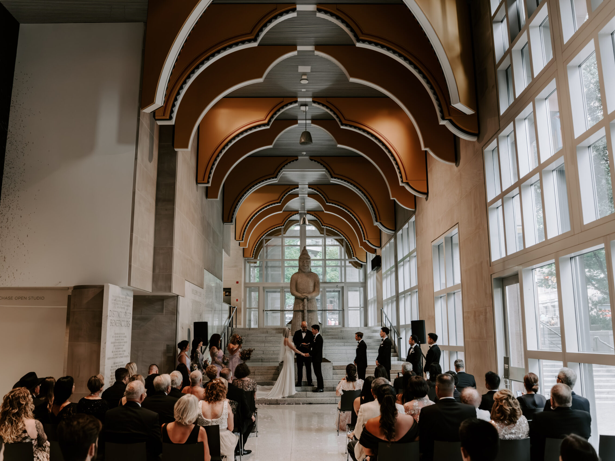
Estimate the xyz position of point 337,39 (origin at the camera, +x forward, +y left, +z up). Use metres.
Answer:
(9.72, -0.56, 3.60)

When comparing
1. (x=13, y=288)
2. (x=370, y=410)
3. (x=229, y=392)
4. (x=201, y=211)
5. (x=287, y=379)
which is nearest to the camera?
(x=370, y=410)

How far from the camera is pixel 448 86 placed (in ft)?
26.4

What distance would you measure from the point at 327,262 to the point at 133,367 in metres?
20.9

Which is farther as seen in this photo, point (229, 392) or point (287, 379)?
point (287, 379)

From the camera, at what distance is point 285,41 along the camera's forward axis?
9.80 meters

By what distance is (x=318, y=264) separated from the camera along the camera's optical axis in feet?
87.0

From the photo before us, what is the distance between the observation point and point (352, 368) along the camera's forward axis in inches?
264

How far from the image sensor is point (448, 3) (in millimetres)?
7845

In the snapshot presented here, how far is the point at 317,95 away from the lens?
1206 cm

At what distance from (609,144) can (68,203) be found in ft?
23.9

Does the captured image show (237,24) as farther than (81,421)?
Yes

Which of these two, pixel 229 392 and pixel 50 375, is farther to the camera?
pixel 50 375

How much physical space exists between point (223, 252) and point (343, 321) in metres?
10.6

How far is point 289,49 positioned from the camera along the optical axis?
9.86m

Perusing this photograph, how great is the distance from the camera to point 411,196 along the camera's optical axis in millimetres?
13628

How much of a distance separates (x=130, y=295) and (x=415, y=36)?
21.1 ft

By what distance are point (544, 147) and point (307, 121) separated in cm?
804

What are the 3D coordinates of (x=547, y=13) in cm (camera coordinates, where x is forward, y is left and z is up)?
(607, -284, 257)

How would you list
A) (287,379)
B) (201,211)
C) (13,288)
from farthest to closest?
(201,211) > (287,379) > (13,288)

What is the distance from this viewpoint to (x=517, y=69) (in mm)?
6975

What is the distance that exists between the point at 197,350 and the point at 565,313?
6.58m

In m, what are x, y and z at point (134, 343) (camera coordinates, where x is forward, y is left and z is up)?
(10.31, 3.45, -2.25)
